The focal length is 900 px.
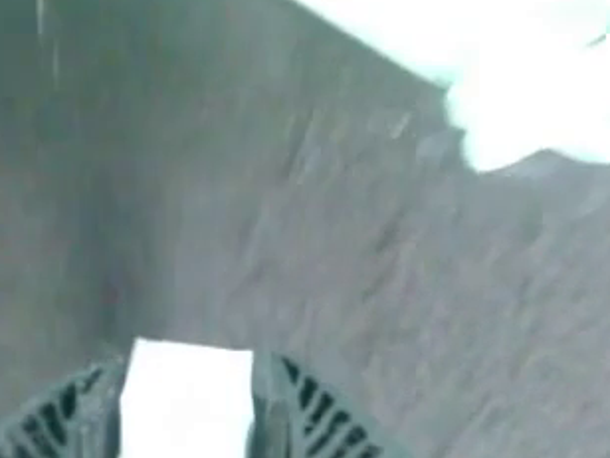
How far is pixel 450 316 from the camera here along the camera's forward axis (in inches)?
8.68

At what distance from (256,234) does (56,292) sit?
49mm

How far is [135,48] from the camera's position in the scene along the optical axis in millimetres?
209

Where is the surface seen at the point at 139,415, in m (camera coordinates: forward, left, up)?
(0.120, 0.022, -0.025)

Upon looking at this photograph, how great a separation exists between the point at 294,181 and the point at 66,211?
0.178 ft

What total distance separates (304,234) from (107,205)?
0.047 m

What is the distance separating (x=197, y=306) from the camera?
0.208 metres

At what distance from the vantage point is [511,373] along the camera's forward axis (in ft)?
0.730

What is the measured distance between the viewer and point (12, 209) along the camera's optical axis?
0.662 feet

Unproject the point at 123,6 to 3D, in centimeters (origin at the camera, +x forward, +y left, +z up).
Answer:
(21.0, 4.3, 5.2)

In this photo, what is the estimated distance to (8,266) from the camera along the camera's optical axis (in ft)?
0.659

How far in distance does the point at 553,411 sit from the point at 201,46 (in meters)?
0.122

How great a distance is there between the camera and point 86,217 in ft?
0.672

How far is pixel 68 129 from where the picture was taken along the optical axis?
0.205 metres

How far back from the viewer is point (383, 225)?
219mm

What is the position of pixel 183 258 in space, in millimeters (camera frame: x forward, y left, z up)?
(208, 28, -7)

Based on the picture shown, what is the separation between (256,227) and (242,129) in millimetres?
23

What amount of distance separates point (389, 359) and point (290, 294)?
0.028 m
